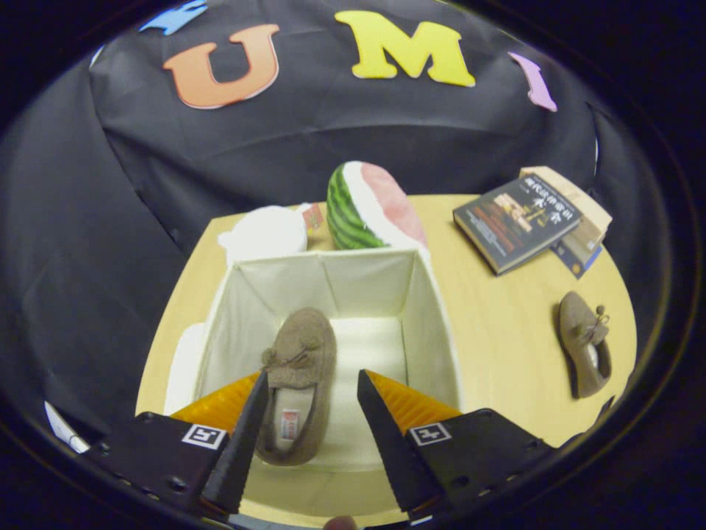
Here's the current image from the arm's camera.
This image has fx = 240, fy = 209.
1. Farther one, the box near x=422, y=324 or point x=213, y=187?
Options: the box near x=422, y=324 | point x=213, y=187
point x=213, y=187
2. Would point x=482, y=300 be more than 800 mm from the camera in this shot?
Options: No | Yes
No
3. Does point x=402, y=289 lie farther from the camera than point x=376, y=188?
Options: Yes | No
No
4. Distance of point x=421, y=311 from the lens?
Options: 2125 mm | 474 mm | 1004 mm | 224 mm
224 mm
